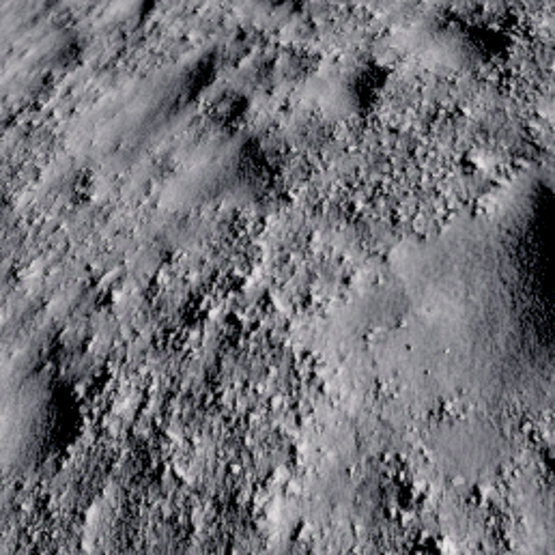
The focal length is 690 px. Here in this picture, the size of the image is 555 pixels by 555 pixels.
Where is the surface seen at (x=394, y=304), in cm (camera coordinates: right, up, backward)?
(69, -14, -403)

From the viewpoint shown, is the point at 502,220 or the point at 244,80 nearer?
the point at 502,220

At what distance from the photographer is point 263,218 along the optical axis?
497 cm

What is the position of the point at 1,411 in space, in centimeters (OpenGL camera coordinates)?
(-176, -82, -487)

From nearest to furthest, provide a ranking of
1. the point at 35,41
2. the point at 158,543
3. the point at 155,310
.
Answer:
the point at 158,543 → the point at 155,310 → the point at 35,41

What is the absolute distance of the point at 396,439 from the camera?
353cm

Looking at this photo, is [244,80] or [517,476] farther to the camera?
[244,80]

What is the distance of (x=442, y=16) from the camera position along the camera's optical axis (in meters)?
5.71

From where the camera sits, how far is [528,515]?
10.0 feet

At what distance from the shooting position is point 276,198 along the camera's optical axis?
16.6 feet

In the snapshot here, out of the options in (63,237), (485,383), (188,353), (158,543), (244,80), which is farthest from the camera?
(244,80)

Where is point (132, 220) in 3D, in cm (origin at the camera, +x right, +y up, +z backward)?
(-113, 49, -560)

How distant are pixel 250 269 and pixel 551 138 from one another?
218 cm

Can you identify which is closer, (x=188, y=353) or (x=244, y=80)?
(x=188, y=353)

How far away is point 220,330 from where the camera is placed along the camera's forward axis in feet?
14.7

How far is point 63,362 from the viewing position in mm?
4889

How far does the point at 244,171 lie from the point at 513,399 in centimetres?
286

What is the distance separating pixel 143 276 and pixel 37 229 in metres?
1.47

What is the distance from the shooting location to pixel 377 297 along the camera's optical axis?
410cm

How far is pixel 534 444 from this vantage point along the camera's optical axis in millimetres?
3220

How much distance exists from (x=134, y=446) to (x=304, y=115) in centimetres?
285

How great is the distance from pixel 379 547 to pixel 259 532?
0.61m

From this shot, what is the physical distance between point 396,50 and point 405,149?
1.34 m
